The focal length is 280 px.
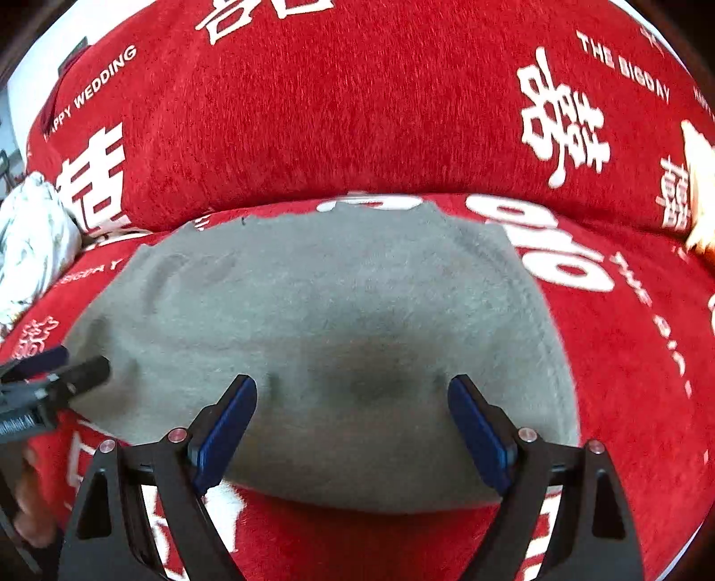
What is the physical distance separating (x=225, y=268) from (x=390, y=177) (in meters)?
0.241

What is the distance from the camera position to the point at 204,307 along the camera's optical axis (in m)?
0.181

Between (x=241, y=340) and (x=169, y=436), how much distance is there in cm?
9.6

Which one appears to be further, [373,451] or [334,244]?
[334,244]

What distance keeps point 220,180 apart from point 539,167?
44.8cm

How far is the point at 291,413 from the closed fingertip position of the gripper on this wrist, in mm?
34

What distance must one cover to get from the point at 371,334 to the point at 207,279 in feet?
0.484

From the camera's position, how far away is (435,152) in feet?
0.956

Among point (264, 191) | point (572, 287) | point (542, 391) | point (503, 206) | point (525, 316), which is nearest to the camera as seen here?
point (542, 391)

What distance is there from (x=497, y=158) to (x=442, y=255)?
8.45 inches

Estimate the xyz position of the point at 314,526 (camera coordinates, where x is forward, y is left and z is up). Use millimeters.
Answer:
(94, 16, -100)

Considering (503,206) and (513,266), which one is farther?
(503,206)

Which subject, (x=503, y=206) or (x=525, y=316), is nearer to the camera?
(x=525, y=316)

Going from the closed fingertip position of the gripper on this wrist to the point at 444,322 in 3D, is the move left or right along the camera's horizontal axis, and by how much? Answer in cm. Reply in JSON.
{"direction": "right", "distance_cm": 5.0}

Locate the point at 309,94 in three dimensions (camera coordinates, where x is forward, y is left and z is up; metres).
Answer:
(0.258, 0.050, 0.254)

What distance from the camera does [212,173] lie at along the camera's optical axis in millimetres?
332

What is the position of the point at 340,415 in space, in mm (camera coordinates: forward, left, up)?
(120, 5, -51)

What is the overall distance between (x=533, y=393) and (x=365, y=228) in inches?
7.70

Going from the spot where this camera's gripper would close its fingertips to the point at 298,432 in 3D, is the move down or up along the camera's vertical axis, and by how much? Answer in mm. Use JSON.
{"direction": "down", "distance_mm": 22}

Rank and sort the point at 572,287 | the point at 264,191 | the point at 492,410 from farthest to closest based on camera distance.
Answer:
the point at 264,191
the point at 572,287
the point at 492,410

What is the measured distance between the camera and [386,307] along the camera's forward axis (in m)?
0.159

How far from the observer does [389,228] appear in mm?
240

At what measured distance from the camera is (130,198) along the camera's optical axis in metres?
0.356

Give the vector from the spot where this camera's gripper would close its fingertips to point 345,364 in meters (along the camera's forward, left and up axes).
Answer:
(0.009, 0.004, 0.007)

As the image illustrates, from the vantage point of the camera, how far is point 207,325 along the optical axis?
0.554 feet

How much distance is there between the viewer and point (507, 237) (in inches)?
8.56

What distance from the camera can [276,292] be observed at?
182 millimetres
